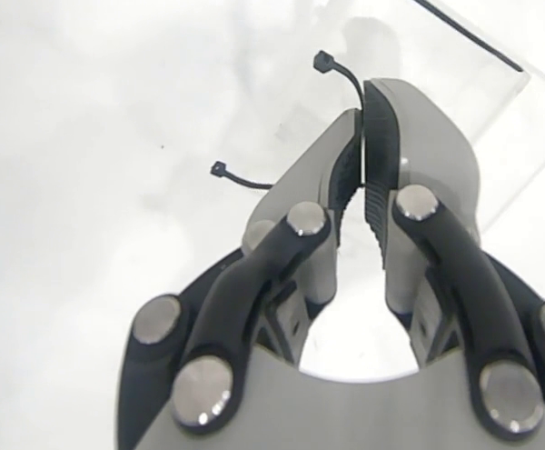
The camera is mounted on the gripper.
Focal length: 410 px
(1) What's the distance to the point at (64,206) from the camera position (inches)? Reply in plain English.
Solution: That's 9 in.
(2) What's the camera's distance to the point at (272,275) (inches)? Reply in plain English.
Solution: Maybe 3 in.
(3) Next: the point at (522,272) or the point at (86,361), which is closer to the camera? Reply in plain English.
Solution: It's the point at (522,272).
